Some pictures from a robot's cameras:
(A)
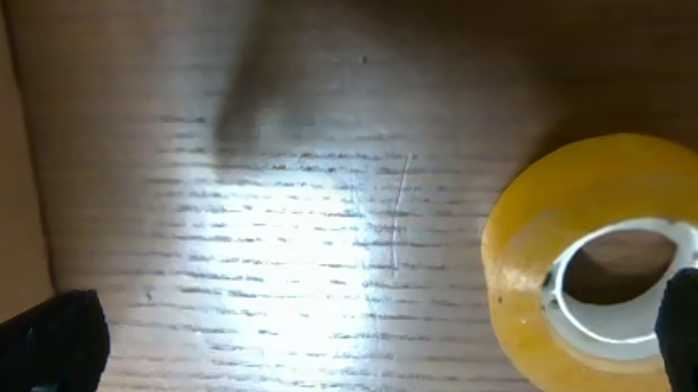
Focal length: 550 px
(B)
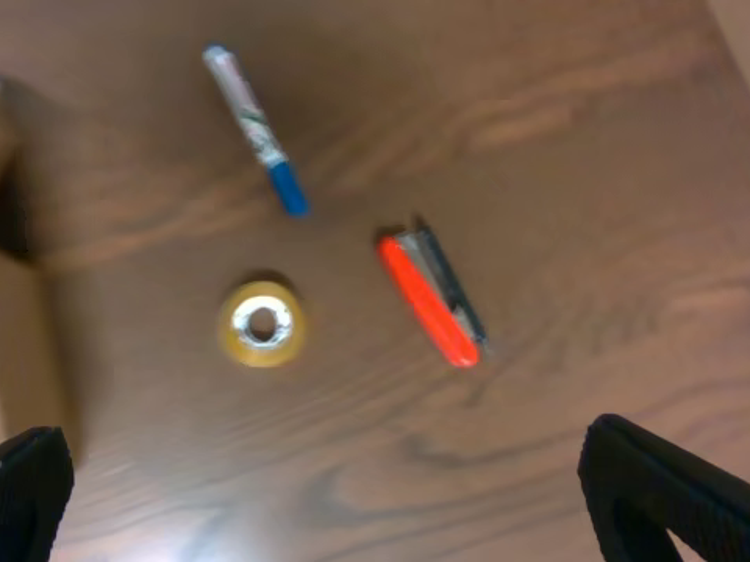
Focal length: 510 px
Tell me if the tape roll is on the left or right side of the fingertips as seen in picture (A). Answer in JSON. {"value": "right"}
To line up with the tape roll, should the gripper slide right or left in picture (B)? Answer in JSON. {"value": "left"}
